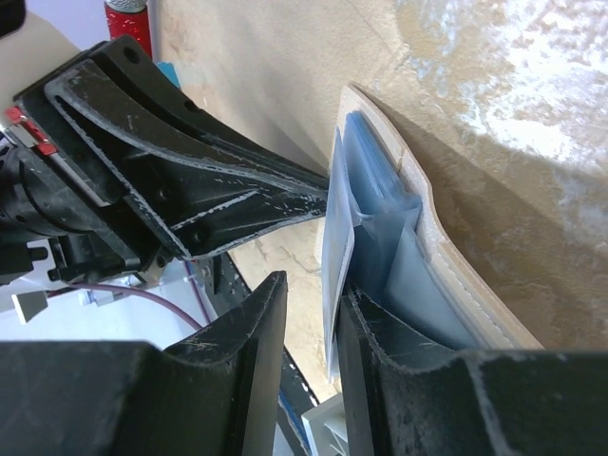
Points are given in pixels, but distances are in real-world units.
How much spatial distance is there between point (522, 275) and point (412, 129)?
0.063 metres

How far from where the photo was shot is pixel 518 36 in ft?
0.323

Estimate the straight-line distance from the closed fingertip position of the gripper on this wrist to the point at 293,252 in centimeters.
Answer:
10.7

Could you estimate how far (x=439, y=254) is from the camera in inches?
4.40

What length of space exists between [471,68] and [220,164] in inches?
4.04

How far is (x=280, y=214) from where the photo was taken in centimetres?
18.3

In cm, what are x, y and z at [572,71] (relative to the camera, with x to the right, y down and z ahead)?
(6.4, -4.0, 9.1)

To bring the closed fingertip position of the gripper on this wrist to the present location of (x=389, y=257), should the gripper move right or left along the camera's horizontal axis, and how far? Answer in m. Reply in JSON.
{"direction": "right", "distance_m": 0.028}

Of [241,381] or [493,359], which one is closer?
[493,359]

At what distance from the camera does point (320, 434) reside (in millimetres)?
234

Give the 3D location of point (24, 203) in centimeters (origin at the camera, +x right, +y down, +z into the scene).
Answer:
(-14.1, -1.5, 18.1)

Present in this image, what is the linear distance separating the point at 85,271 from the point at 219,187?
0.936 feet

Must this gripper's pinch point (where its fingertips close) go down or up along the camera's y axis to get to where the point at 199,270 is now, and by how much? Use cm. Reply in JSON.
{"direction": "down", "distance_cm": 2.8}

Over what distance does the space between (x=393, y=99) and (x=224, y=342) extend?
0.358 ft

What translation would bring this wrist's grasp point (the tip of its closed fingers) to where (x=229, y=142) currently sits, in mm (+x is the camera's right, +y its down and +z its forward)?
(-36, -60, 23)

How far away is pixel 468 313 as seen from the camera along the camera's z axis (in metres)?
0.099

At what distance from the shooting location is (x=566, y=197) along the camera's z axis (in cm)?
9.9

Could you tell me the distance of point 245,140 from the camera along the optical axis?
0.176 m

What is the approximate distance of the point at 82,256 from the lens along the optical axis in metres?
0.380

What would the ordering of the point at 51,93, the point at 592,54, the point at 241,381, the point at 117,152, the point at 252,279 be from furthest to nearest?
1. the point at 252,279
2. the point at 117,152
3. the point at 51,93
4. the point at 592,54
5. the point at 241,381

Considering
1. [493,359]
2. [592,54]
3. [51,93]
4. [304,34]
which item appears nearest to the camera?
[493,359]

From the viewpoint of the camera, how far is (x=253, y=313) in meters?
0.097

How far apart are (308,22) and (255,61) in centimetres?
6.3

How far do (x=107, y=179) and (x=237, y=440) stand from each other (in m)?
0.130

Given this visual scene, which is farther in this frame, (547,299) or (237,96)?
(237,96)

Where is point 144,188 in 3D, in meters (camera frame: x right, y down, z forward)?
(-0.075, -0.020, 0.167)

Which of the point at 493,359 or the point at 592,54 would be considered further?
the point at 592,54
